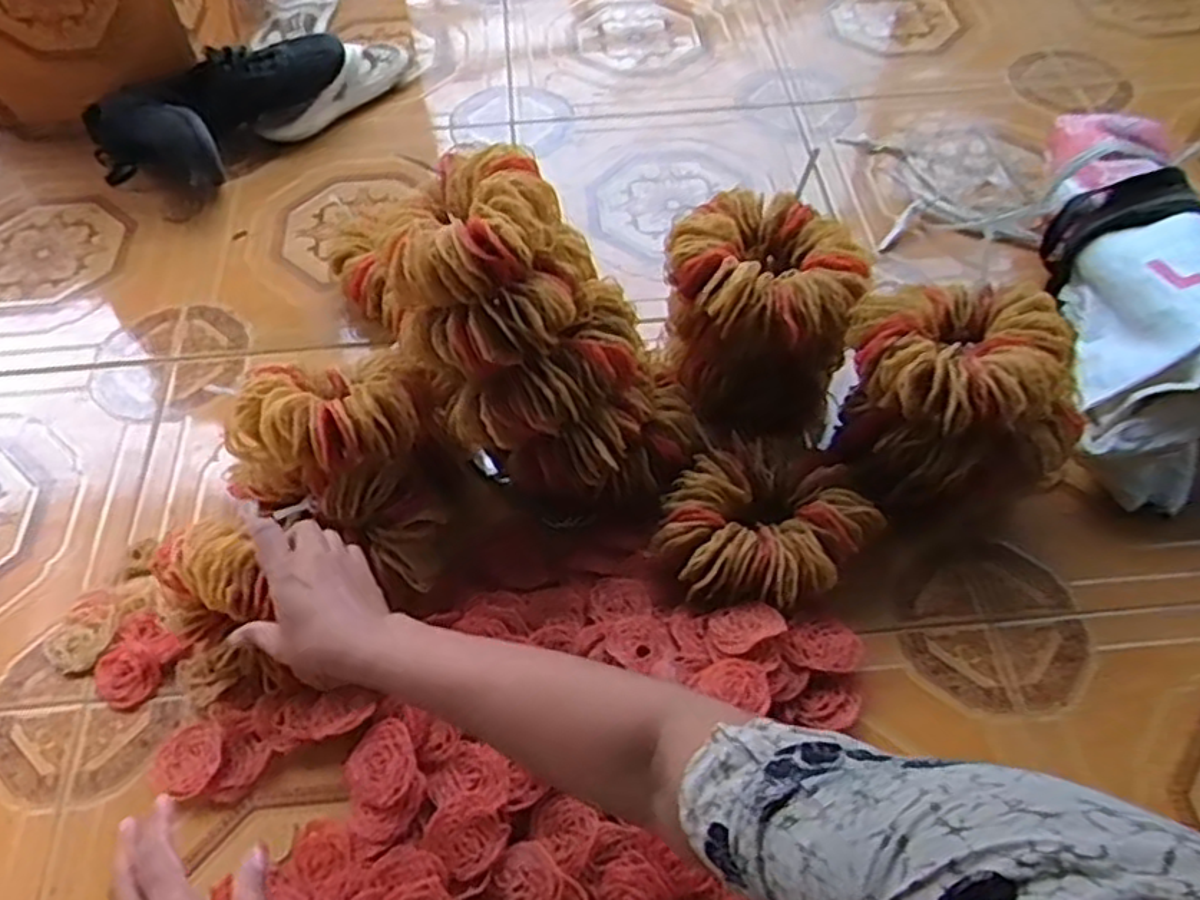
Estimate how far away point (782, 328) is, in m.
0.765
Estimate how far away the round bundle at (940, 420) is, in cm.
76.1
